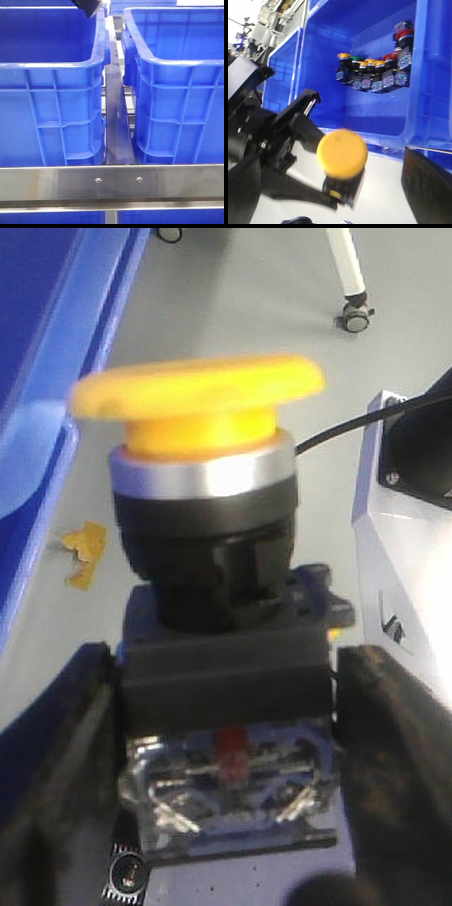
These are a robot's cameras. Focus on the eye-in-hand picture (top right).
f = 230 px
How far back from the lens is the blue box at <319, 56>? 667 mm
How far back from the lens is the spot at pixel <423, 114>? 276 mm
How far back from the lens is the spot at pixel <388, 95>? 547 mm
